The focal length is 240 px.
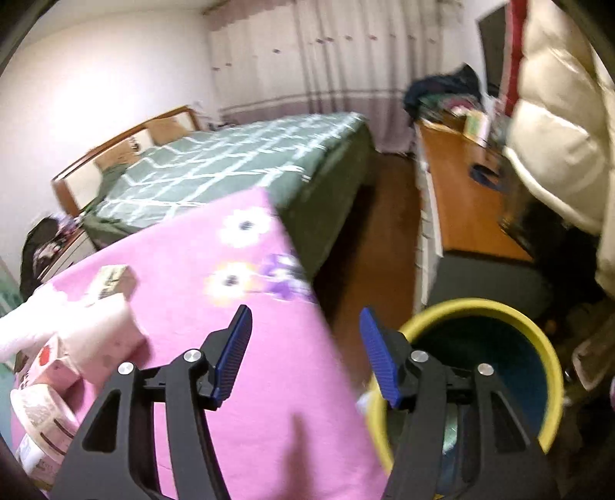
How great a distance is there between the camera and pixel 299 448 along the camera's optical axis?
116mm

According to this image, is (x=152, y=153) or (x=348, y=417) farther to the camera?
(x=152, y=153)

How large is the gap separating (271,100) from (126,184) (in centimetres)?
206.8

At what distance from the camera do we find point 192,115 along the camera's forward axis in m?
2.39

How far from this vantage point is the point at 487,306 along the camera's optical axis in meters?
0.21

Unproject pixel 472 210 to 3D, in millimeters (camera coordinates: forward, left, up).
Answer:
(557, -488, 122)

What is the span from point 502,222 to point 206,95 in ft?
11.52

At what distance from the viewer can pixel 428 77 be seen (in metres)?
1.44

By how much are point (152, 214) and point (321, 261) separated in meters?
0.78

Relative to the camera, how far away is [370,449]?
0.370 ft

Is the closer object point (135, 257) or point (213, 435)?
point (213, 435)

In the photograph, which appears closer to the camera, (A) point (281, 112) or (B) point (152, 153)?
(B) point (152, 153)

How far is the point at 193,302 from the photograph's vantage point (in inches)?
8.91

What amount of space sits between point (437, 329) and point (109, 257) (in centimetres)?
49.7

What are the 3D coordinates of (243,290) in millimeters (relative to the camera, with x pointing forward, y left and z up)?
(229, 61, -38)

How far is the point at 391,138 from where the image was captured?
2.37 meters

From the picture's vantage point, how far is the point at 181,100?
2224 mm

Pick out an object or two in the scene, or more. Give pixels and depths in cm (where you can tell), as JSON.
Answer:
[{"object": "yellow-rimmed trash bin", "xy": [481, 308], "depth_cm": 21.3}, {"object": "wooden desk", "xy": [465, 200], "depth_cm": 59.8}, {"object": "carton", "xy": [46, 362]}, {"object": "small box", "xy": [112, 283], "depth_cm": 22.7}, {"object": "round tub", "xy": [42, 415]}, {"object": "cream puffy jacket", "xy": [561, 115]}]
